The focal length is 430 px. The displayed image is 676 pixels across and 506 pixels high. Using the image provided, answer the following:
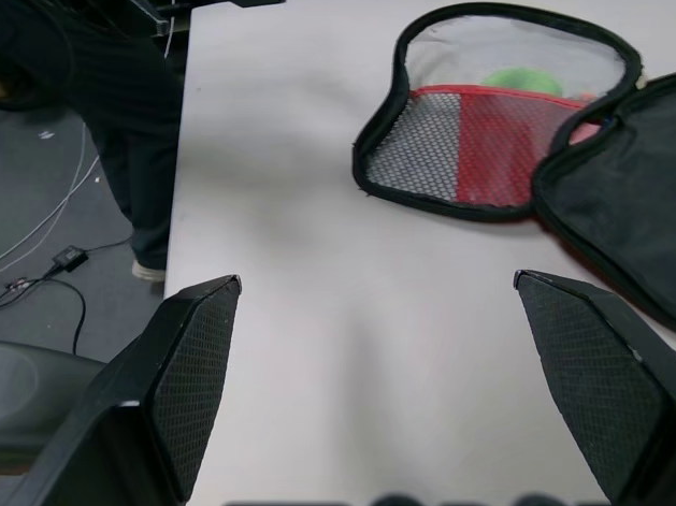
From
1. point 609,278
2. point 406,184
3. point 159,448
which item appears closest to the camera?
point 159,448

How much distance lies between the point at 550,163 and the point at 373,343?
0.454 feet

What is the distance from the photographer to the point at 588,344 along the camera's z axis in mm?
75

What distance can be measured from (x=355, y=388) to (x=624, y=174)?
0.605 feet

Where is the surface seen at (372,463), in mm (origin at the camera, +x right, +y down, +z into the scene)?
(12, 75, 150)

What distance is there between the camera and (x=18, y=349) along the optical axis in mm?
285

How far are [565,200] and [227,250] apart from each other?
0.592 feet

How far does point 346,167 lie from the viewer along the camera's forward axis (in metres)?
0.27

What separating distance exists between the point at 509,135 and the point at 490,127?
15 millimetres

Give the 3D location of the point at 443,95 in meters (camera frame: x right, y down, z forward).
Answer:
(0.074, -0.111, 0.295)

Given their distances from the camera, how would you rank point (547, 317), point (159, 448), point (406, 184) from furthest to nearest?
point (406, 184)
point (547, 317)
point (159, 448)

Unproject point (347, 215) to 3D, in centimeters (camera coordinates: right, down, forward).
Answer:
(0.6, -2.1, 23.9)

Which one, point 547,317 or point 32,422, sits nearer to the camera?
point 547,317

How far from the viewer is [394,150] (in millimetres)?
271

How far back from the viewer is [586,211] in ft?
0.69

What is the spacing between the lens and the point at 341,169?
10.56 inches

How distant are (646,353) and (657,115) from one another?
26.3 centimetres

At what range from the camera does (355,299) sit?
0.20 meters

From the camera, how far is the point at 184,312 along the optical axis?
7.4 centimetres

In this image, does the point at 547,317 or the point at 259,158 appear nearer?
the point at 547,317

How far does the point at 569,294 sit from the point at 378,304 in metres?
0.12

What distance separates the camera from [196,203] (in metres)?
0.26

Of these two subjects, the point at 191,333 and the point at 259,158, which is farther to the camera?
the point at 259,158
